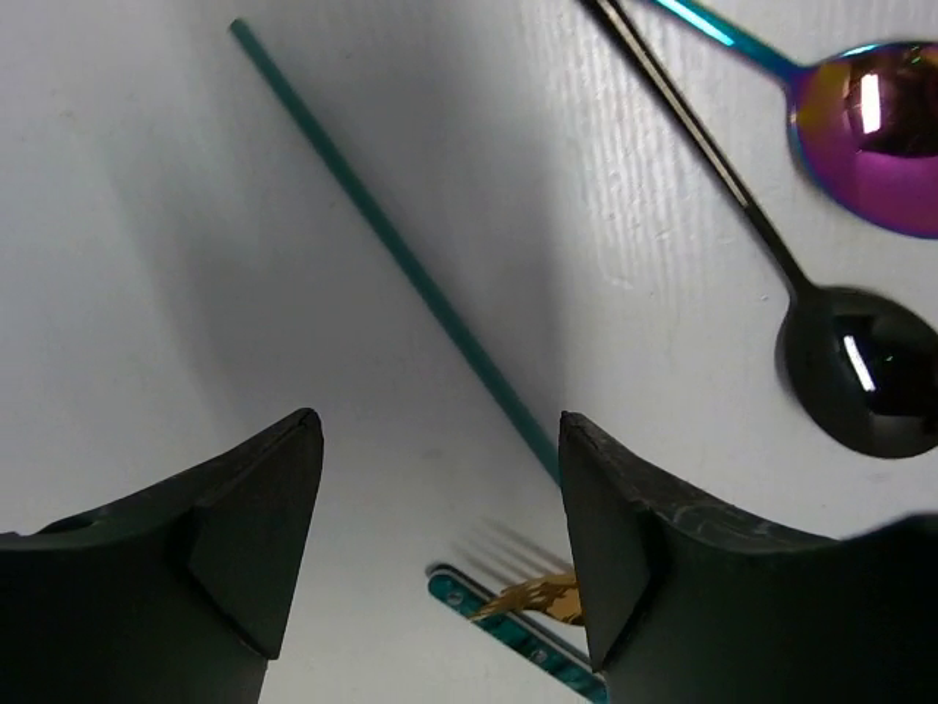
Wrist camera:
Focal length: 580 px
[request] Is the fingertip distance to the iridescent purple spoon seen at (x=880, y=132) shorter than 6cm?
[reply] No.
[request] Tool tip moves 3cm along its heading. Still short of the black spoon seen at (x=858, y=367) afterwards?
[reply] No.
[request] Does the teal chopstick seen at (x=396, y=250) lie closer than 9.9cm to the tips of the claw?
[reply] Yes.
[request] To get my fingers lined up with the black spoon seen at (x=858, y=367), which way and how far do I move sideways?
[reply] Right: 11.7cm.
